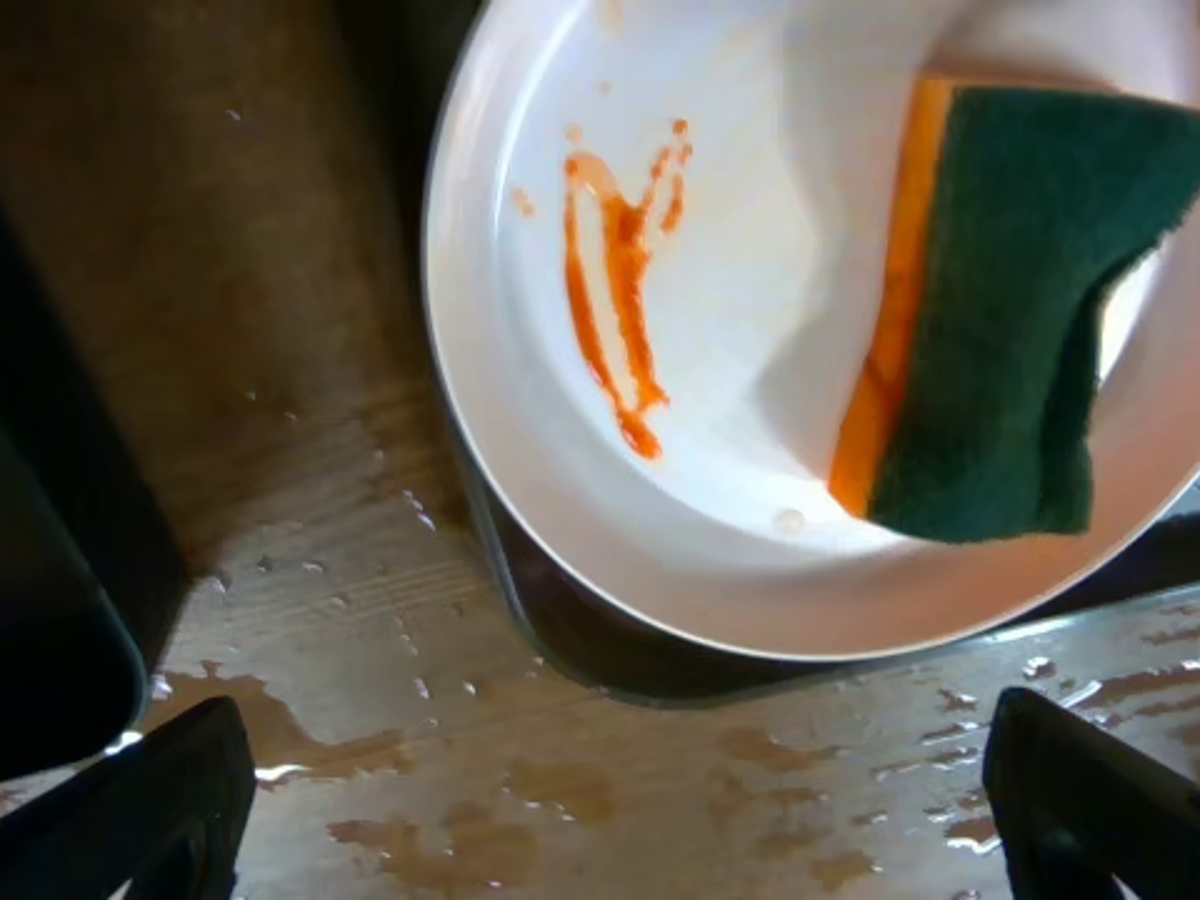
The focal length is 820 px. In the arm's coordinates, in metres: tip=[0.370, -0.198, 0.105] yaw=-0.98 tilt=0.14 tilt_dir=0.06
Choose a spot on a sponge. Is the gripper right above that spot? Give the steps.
Sponge: at (1023, 311)
Spot straight below the gripper: (589, 439)
Error right in the picture: about 0.091 m
Error up in the picture: about 0.037 m
Picture right, in the arm's axes = (cos(yaw), sin(yaw)) = (cos(-0.98), sin(-0.98)) = (0.557, -0.830)
Picture up, in the arm's axes = (-sin(yaw), cos(yaw)) = (0.830, 0.557)
Move = error right * picture right + error up * picture up = 0.091 * (0.557, -0.830) + 0.037 * (0.830, 0.557) = (0.081, -0.055) m
Goal = tip + move = (0.370, -0.198) + (0.081, -0.055) = (0.451, -0.253) m
Distance to move = sqrt(0.081^2 + (-0.055)^2) = 0.098 m
Lined up (within 0.02 m)? 0.098 >= 0.02, so no
